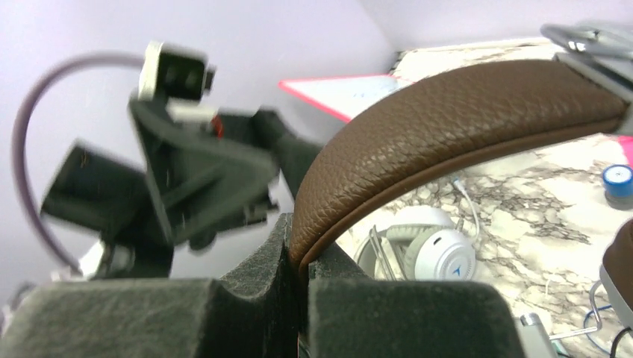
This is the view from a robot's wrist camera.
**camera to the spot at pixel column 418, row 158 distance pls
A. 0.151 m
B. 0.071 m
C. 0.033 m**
B.

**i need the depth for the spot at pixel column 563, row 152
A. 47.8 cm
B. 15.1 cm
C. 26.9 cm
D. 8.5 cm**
A.

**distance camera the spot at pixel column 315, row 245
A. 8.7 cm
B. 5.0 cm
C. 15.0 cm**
A.

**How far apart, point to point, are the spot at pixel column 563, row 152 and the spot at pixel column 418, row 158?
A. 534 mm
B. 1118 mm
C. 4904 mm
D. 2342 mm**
A.

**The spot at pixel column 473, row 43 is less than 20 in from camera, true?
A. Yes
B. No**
B.

